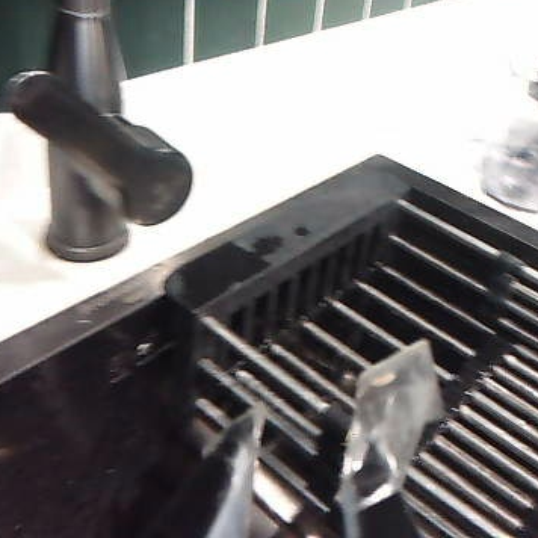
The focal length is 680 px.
the faucet at (115, 171) L/R	left
fingertip plane to the faucet at (115, 171)	211 mm
